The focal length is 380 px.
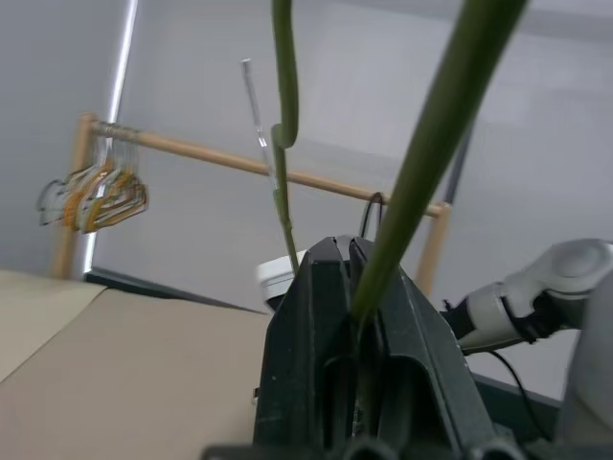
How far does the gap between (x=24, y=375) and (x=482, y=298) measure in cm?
53.0

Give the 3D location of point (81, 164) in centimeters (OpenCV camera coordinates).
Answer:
(-43.7, -13.2, 72.3)

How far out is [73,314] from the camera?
0.618 m

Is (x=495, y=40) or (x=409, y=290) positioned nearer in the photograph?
(x=495, y=40)

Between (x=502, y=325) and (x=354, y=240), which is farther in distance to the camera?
(x=502, y=325)

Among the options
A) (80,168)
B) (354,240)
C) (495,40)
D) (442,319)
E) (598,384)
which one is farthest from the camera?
(80,168)

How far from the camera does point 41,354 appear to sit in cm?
48.6

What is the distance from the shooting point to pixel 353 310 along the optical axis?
0.065 metres

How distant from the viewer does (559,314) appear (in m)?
0.350

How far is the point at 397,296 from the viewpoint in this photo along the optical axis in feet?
0.225

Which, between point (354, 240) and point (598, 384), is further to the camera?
point (598, 384)

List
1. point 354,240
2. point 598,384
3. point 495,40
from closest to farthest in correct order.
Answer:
point 495,40 < point 354,240 < point 598,384

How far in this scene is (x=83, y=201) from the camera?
0.642m

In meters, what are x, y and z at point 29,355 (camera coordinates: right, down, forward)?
(-0.359, 0.159, 0.480)

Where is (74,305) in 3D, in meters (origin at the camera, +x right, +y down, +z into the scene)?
(-0.408, 0.128, 0.654)

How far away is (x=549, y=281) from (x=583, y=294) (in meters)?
0.031

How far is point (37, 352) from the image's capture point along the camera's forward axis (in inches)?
19.25

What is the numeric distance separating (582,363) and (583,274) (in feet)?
0.251

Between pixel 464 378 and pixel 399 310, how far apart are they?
15 mm

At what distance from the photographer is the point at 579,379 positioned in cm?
31.0

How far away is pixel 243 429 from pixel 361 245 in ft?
1.370

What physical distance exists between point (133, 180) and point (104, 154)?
2.94 inches

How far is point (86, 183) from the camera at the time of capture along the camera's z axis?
0.686 m
